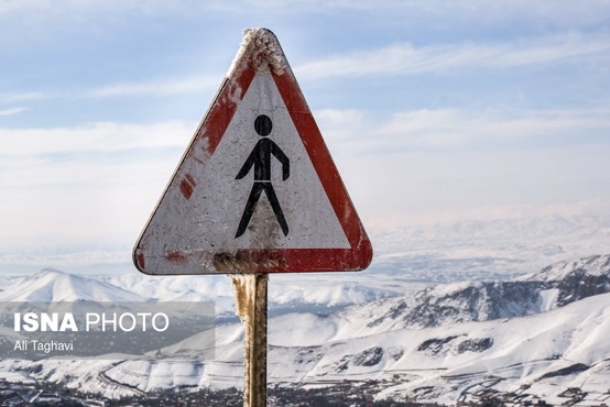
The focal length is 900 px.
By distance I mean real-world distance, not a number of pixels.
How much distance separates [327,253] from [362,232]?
0.68 ft

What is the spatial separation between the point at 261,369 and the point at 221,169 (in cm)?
97

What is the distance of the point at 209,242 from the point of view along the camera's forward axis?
13.4 ft

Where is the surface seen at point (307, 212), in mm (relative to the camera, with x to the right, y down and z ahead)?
(13, 44, 4219)

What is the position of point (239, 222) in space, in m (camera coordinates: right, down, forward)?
(-0.30, 0.09, 4.11)

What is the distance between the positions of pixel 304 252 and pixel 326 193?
0.30 metres

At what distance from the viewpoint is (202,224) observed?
4.05 metres

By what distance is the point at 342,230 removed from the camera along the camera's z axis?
4291mm

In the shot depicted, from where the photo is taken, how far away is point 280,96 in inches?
165

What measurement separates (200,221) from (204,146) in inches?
13.3

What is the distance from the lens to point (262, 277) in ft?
13.9

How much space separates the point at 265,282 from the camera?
4.23m

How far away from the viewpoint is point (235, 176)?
4102 mm

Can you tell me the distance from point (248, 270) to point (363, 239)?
0.60 metres

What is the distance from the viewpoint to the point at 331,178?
426 cm

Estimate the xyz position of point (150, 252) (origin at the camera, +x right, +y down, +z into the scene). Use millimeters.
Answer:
(-687, 218, 3988)

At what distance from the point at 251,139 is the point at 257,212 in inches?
13.5

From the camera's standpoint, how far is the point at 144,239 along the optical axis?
3982 millimetres
